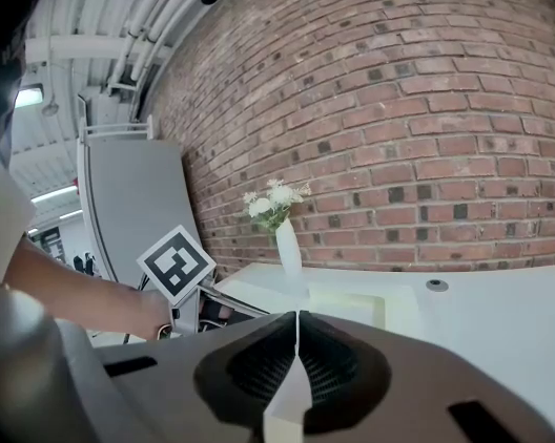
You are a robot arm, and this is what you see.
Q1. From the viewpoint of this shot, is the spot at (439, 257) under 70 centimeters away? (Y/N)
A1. Y

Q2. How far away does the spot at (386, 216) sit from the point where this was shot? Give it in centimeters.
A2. Roughly 38.3 centimeters

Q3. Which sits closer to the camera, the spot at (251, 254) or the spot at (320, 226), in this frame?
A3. The spot at (320, 226)

